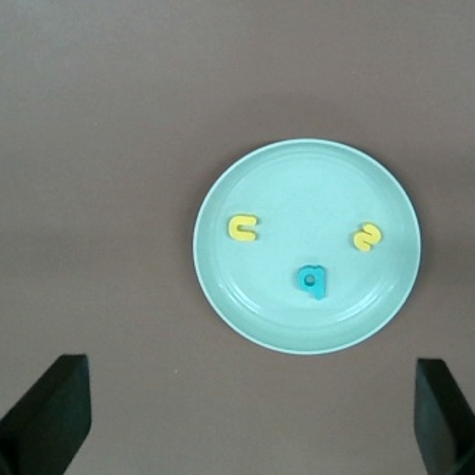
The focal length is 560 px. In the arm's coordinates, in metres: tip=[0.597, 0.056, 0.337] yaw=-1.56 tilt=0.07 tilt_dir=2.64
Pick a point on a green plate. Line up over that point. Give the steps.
Green plate: at (305, 180)
Where the gripper would land: (290, 170)
Offset right in the image ≈ 0.014 m
Offset up in the image ≈ -0.010 m
Image right, in the arm's axes = (cos(yaw), sin(yaw)) = (cos(-1.56), sin(-1.56)) = (0.011, -1.000)
Image up, in the arm's axes = (-sin(yaw), cos(yaw)) = (1.000, 0.011)
Move = offset right * image right + offset up * image up = 0.014 * (0.011, -1.000) + (-0.010) * (1.000, 0.011) = (-0.010, -0.014) m
Target = tip + move = (0.597, 0.056) + (-0.010, -0.014) = (0.587, 0.042) m
Distance to move = sqrt((-0.010)^2 + (-0.014)^2) = 0.017 m
Lined up before moving (within 0.02 m)? 0.017 < 0.02, so yes
